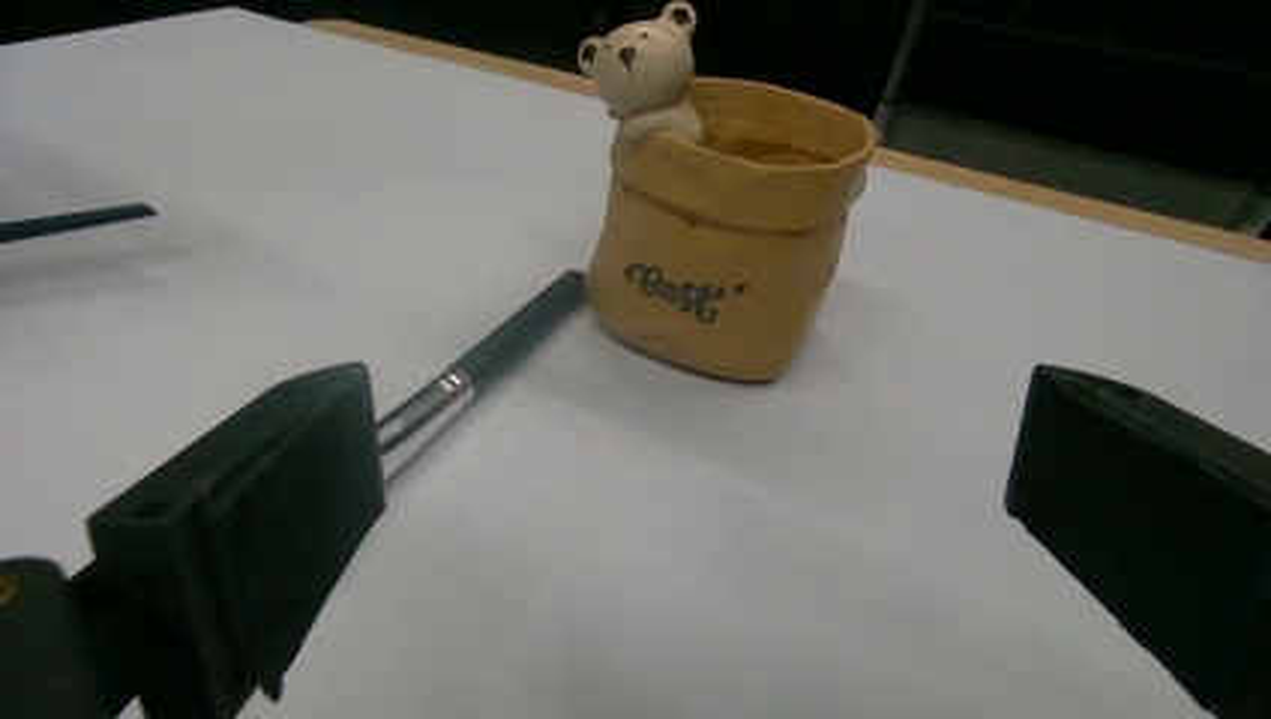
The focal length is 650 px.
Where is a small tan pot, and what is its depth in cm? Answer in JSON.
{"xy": [711, 268], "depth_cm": 18.9}
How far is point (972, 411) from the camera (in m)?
0.215
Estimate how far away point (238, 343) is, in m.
0.220
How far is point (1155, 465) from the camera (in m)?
0.070
